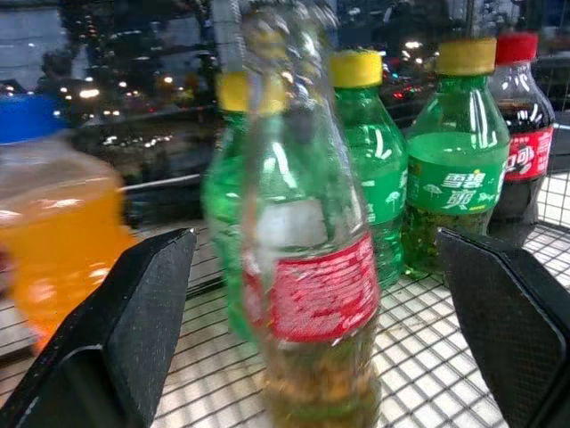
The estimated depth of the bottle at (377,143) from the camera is 19.8cm.
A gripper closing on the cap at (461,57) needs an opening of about 1.8cm.
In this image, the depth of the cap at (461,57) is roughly 19.3cm.
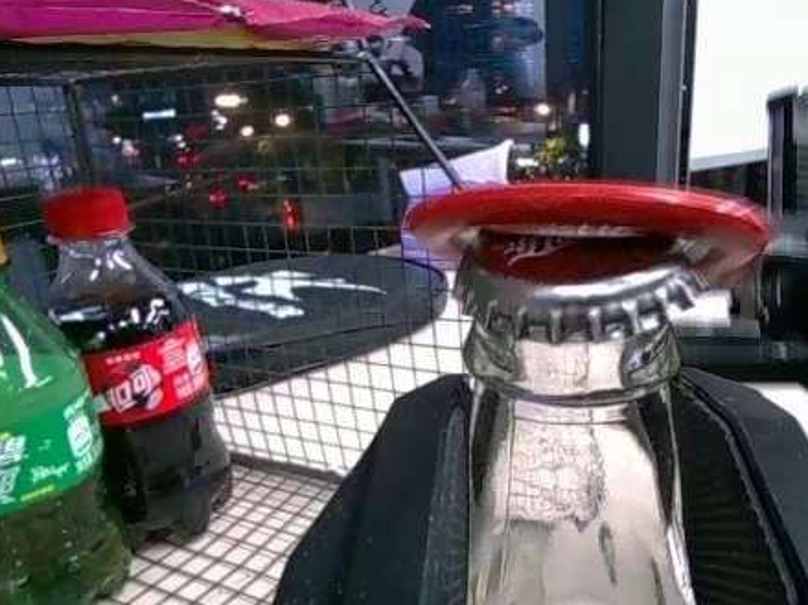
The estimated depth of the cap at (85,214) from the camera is 27.7cm.
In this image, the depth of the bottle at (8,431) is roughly 23.5cm.
